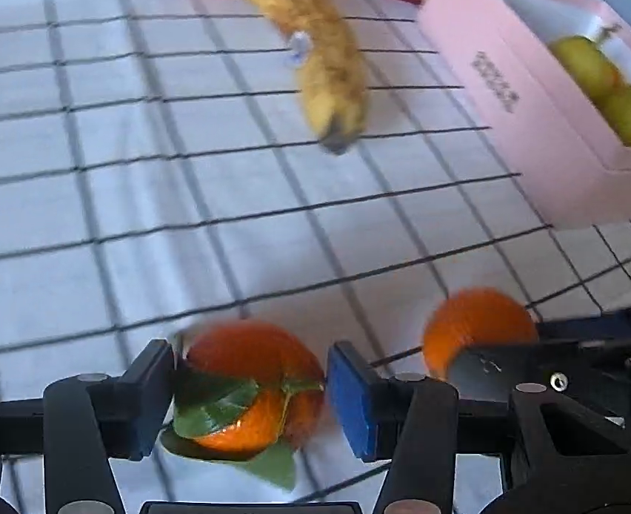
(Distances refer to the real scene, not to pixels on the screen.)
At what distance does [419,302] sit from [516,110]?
6.03 inches

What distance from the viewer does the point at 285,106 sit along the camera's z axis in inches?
11.22

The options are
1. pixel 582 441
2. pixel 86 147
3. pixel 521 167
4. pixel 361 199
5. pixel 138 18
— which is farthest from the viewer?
pixel 521 167

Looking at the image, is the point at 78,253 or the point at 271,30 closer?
the point at 78,253

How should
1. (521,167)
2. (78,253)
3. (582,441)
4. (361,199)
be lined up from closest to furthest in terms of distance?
1. (582,441)
2. (78,253)
3. (361,199)
4. (521,167)

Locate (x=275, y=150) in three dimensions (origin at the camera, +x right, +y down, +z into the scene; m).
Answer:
(-0.019, -0.051, 0.263)

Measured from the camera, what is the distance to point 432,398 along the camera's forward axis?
95mm

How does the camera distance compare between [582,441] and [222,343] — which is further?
[222,343]

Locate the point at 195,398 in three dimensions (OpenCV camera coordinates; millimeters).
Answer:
(-28, 35, 129)

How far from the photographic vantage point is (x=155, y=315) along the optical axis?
19.5 centimetres

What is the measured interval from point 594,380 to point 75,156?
0.700ft

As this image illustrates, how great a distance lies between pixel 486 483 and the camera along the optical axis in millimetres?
193

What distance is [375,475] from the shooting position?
18.7cm

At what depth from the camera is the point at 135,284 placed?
19.9 cm

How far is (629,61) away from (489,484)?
40.1 centimetres

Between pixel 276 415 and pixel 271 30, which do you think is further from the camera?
pixel 271 30

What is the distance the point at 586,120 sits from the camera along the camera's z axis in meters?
0.271

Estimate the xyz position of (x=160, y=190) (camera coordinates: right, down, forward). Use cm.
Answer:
(-6.5, -2.8, 22.7)

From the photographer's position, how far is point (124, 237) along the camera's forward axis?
8.20 inches

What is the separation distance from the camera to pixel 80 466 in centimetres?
7.0

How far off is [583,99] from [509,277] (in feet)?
0.352

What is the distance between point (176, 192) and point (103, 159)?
37 mm

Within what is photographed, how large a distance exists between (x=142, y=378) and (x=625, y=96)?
0.345 m
